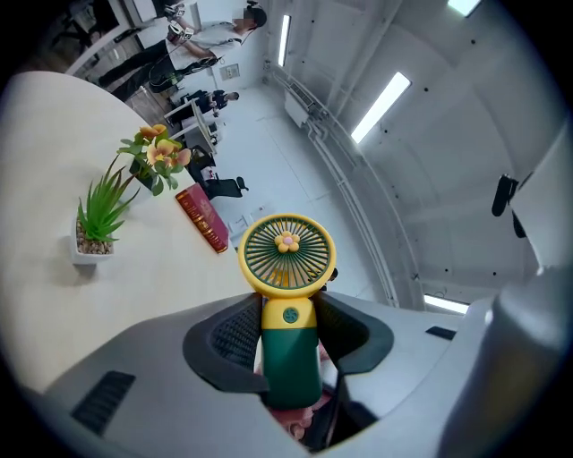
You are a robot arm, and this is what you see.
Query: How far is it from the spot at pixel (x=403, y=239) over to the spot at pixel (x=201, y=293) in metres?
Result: 3.58 m
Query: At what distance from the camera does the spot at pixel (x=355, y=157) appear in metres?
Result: 2.68 m
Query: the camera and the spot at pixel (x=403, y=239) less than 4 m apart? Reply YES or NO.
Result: YES
